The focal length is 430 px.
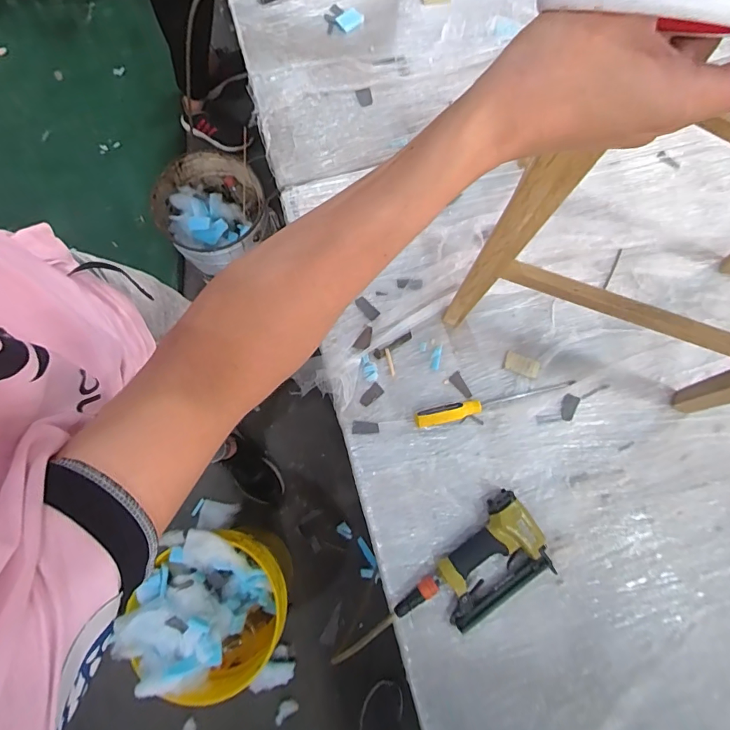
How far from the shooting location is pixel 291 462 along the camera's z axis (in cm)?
133.4

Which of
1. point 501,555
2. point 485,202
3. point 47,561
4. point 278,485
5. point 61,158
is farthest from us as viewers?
point 61,158

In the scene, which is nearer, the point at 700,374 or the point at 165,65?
the point at 700,374

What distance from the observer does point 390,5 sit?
936 mm

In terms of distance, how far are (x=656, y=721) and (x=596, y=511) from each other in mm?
350

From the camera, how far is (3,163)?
1.50m

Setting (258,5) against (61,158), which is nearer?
(258,5)

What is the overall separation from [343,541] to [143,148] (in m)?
1.51

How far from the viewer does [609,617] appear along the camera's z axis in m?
0.70

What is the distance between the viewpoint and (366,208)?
0.23 metres

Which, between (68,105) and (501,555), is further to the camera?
(68,105)

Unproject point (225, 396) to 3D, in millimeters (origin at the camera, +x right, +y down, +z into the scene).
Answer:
(-91, 21, 282)

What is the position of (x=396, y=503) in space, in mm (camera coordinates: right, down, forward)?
(52, 232, 727)

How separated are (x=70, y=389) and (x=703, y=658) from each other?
3.195 ft

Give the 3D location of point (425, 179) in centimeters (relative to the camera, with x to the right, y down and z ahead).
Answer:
(3.0, -9.3, 21.7)

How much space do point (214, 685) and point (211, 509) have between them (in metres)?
0.44

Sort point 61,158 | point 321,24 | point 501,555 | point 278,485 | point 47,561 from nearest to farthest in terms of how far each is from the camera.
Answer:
point 47,561, point 501,555, point 321,24, point 278,485, point 61,158

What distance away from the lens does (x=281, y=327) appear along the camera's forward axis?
26.7cm

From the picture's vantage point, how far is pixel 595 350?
2.510ft

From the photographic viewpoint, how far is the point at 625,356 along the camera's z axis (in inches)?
30.13

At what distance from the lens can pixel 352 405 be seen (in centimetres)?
75.9

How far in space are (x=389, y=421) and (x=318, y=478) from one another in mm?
640

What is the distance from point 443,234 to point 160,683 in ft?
3.41
